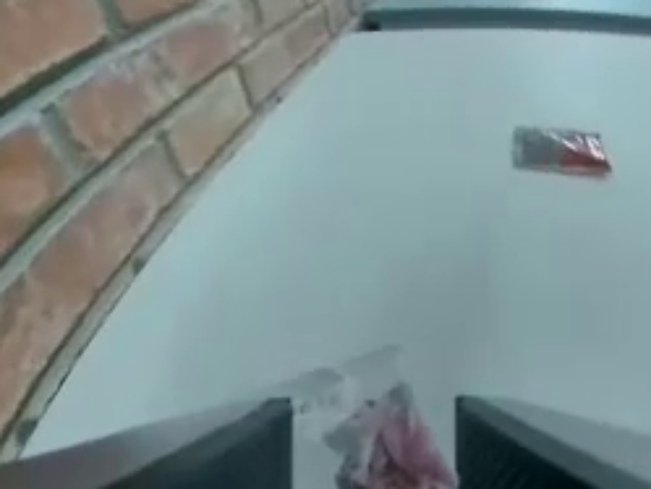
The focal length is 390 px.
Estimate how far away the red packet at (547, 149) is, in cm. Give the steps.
Real size: about 7.0 cm
Endpoints: (514, 145), (608, 157)
Apparent size = sqrt((608 - 514)^2 + (157 - 145)^2) = 95 px
Depth = focal length * real size / apparent size = 390 * 7.0 / 95 = 28.7 cm
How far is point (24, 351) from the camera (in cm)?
15.0
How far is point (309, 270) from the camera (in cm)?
21.8
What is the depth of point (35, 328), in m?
0.16
